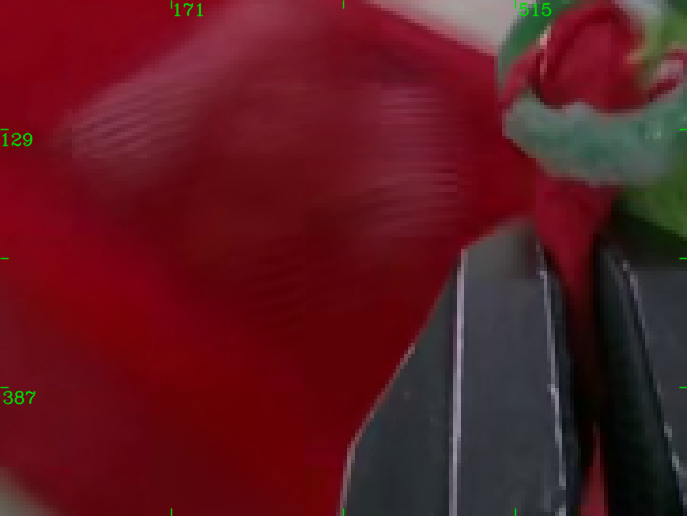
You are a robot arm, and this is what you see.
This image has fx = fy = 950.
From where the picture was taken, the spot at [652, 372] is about 0.065 m away.
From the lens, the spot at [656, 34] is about 0.088 m away.
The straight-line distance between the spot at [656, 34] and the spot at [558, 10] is 0.011 m.
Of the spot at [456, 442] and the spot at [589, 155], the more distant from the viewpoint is the spot at [589, 155].
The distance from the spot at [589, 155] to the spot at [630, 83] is 0.011 m.
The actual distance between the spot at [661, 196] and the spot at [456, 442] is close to 0.039 m.
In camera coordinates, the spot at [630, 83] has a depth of 0.088 m.
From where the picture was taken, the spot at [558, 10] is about 0.095 m away.
